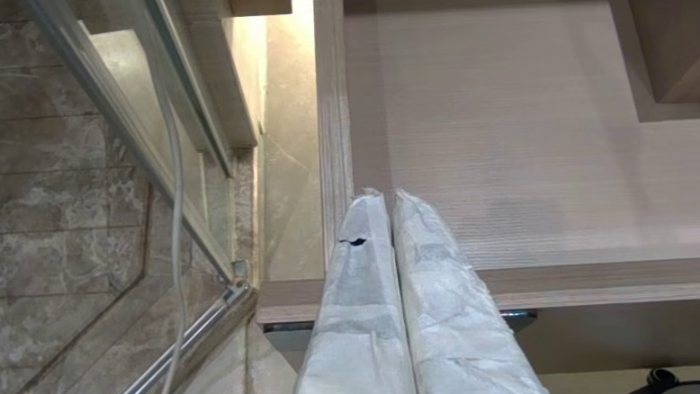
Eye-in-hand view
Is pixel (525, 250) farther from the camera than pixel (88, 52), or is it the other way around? pixel (525, 250)
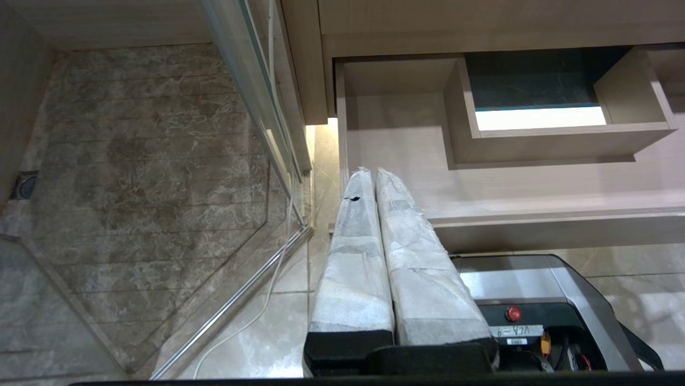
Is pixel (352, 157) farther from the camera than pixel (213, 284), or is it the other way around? pixel (213, 284)
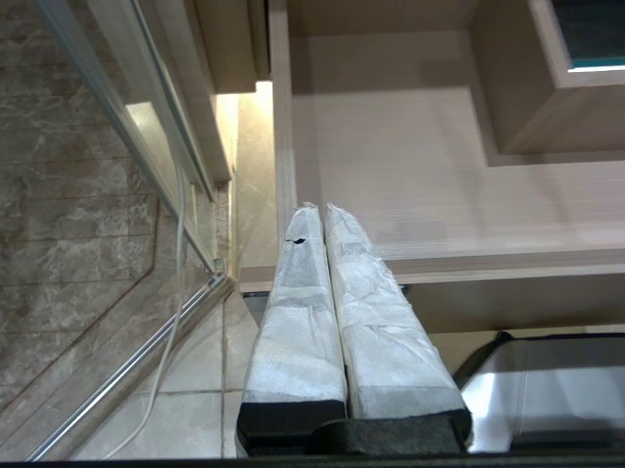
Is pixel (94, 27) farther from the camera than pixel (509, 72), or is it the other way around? pixel (509, 72)
